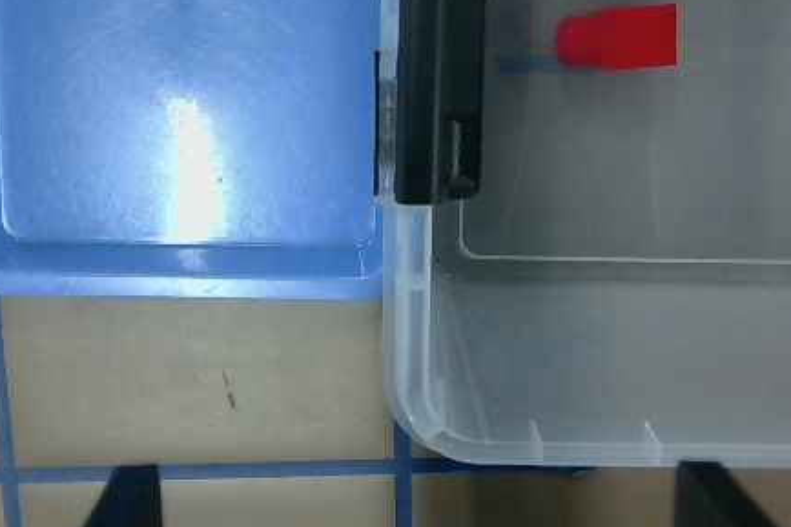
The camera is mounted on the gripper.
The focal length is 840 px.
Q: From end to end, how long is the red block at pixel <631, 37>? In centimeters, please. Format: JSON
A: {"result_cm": 6.0}
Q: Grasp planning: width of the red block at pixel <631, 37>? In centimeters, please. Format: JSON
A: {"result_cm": 2.9}
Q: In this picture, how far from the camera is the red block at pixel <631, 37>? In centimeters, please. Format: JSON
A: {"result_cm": 42.6}
